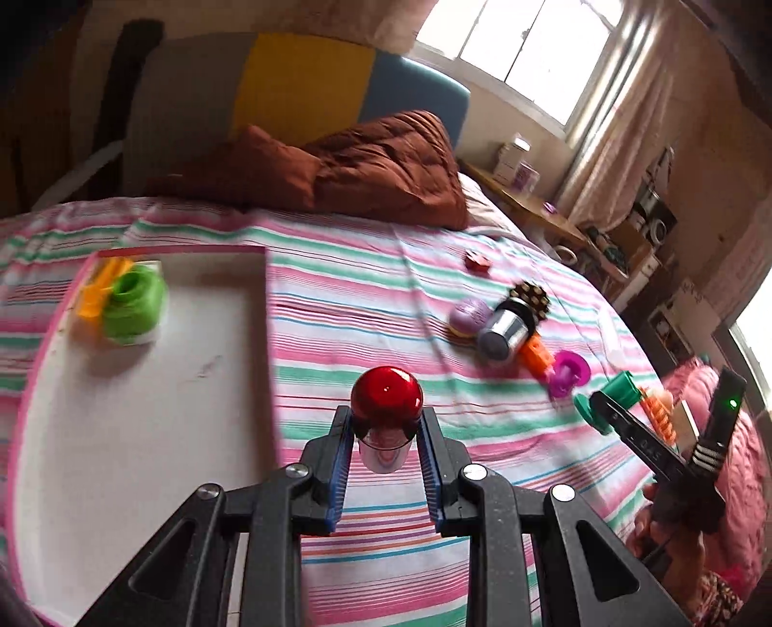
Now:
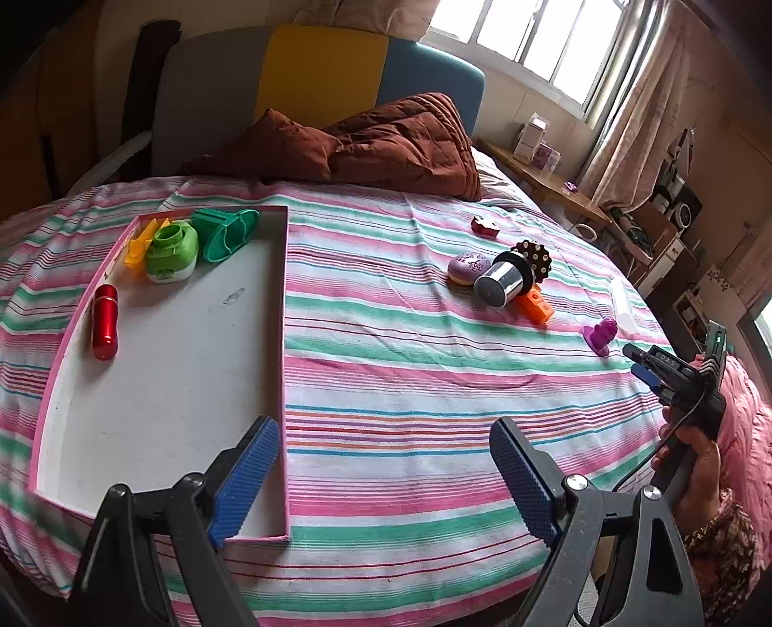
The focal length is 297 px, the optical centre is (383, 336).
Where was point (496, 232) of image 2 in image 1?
[488, 267]
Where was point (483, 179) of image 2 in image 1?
[469, 205]
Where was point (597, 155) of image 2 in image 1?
[575, 175]
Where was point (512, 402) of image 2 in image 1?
[521, 469]
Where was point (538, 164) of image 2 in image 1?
[518, 185]
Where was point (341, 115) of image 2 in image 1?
[321, 132]
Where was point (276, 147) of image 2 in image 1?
[254, 170]
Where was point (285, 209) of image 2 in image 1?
[262, 249]
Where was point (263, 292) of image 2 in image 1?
[243, 361]
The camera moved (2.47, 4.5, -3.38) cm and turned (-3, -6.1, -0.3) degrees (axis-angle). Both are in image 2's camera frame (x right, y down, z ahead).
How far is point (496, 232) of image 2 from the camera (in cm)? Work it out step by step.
Match in image 1: (488, 267)
Lens distortion: too large to triangulate
Depth by eye ~ 44.2 cm
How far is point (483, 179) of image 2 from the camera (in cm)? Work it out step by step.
Match in image 1: (469, 205)
Lens distortion: too large to triangulate
Depth by eye ~ 60.0 cm
